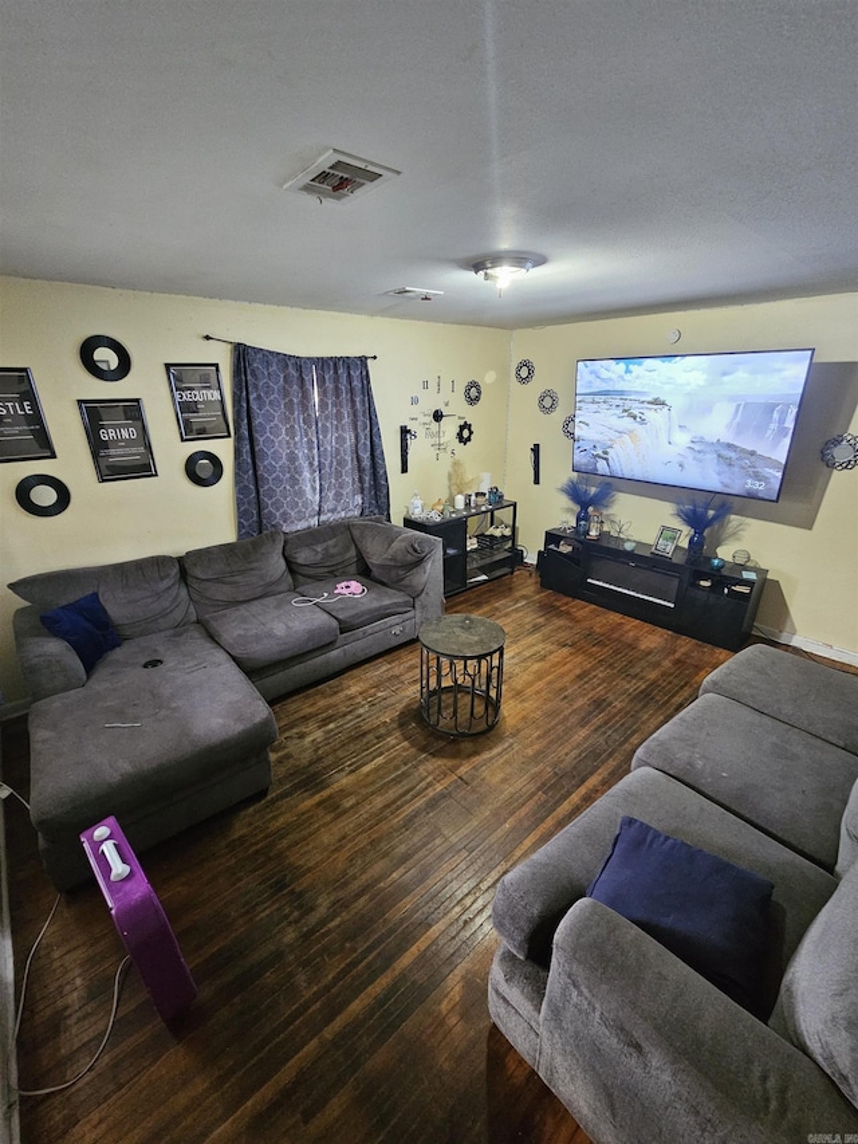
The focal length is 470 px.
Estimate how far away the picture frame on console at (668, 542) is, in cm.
392.6
